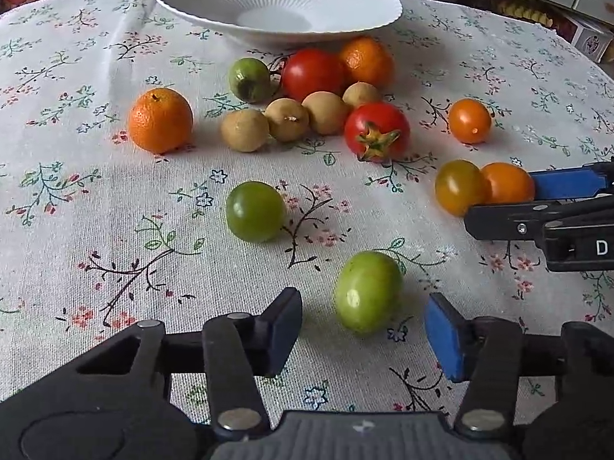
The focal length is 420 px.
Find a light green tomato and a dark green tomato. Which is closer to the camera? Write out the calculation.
Light green tomato: pixel (368, 292), depth ≈ 15.0 cm
Dark green tomato: pixel (254, 211), depth ≈ 17.1 cm
Depths: 15.0 < 17.1
Closer: light green tomato
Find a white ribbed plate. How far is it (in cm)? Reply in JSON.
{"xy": [275, 3], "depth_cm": 35.2}
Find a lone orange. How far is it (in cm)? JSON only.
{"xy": [160, 120], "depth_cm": 19.0}
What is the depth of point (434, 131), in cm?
27.8
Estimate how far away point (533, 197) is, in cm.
22.7
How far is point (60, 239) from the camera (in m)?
0.154
